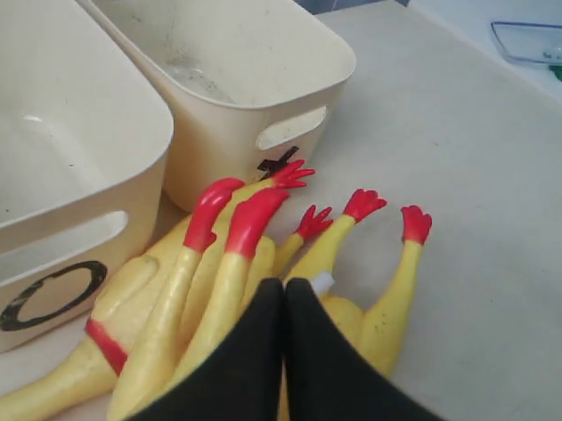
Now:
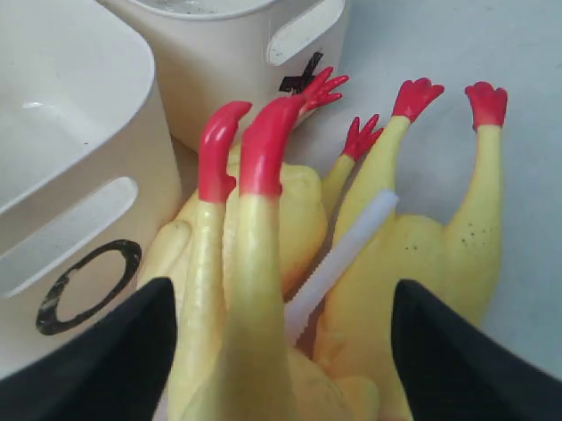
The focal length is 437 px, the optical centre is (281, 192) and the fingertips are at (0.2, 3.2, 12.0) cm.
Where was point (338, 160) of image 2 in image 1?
[291, 237]
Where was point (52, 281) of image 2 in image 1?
[29, 283]
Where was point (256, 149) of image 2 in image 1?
[245, 221]
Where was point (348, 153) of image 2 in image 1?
[300, 233]
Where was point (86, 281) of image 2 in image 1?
[55, 290]
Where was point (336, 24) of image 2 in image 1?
[314, 130]
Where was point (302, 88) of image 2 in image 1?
[275, 170]
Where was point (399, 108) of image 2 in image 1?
[349, 209]
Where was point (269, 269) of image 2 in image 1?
[233, 312]
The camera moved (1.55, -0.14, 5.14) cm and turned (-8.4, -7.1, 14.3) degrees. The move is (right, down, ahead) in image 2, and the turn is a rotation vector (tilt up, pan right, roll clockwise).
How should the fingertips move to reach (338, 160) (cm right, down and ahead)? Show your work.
Match in image 1: (291, 237)
Lens distortion: small
Without the rotation = (291, 237) rotated by (8.4, 7.1, -14.3) degrees = (348, 163)
Parallax in x = 348 - 338 = 10 px
Pixels from centre = 348 - 281 = 67 px
Depth = (focal length * move right - pixels from centre * move ahead) / parallax = (437 * 1.55 - 67 * 5.14) / 10 = (677.35 - 344.38) / 10 = 332.97 / 10 = 33.3 cm
Right of the camera = (x - centre x) * depth / focal length = (338 - 281) * 33.3 / 437 = 4.3 cm
Down from the camera = (y - centre y) * depth / focal length = (160 - 192) * 33.3 / 437 = -2.4 cm
Offset = (right, down, depth) - fingertips = (4.3, -2.4, 33.3) - (0.2, 3.2, 12.0) = (4.1, -5.6, 21.3) cm
If I closed now, would that point be between the fingertips? no
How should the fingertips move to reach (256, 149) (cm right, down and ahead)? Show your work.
Match in image 1: (245, 221)
Lens distortion: small
Without the rotation = (245, 221) rotated by (8.4, 7.1, -14.3) degrees = (299, 159)
Parallax in x = 299 - 256 = 43 px
Pixels from centre = 299 - 281 = 18 px
Depth = (focal length * move right - pixels from centre * move ahead) / parallax = (437 * 1.55 - 18 * 5.14) / 43 = (677.35 - 92.52) / 43 = 584.83 / 43 = 13.6 cm
Right of the camera = (x - centre x) * depth / focal length = (256 - 281) * 13.6 / 437 = -0.8 cm
Down from the camera = (y - centre y) * depth / focal length = (149 - 192) * 13.6 / 437 = -1.3 cm
Offset = (right, down, depth) - fingertips = (-0.8, -1.3, 13.6) - (0.2, 3.2, 12.0) = (-1.0, -4.5, 1.6) cm
If I closed now, would that point be between the fingertips? no
